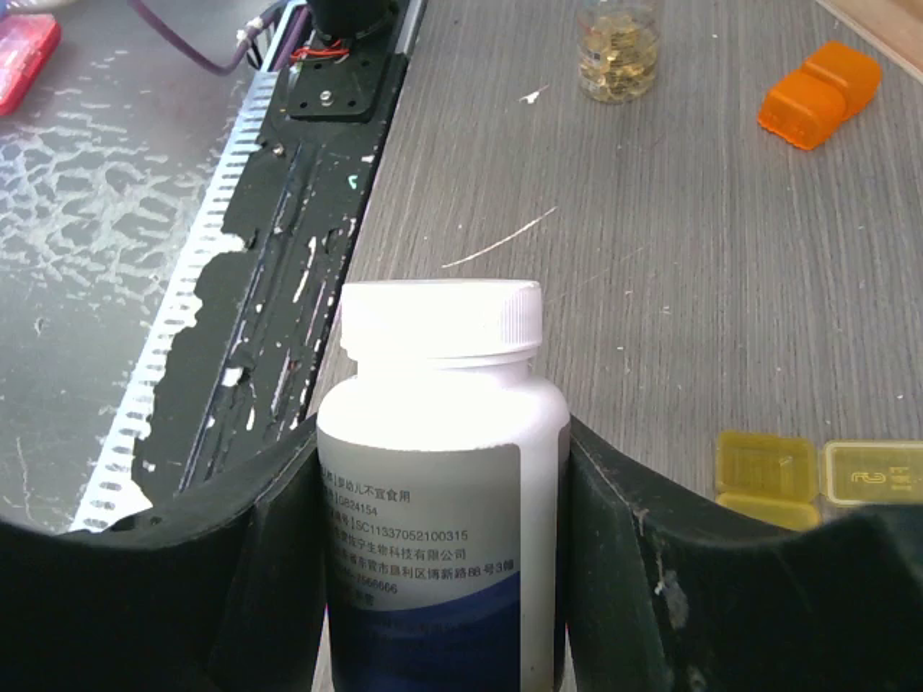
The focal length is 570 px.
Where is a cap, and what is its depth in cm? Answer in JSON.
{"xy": [456, 317], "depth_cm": 9.2}
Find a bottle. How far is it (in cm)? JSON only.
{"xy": [443, 443], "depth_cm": 9.0}
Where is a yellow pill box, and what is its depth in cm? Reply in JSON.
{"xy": [867, 472], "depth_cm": 23.6}
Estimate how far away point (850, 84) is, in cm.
31.8
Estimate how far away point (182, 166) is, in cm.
43.6
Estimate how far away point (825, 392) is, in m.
0.275
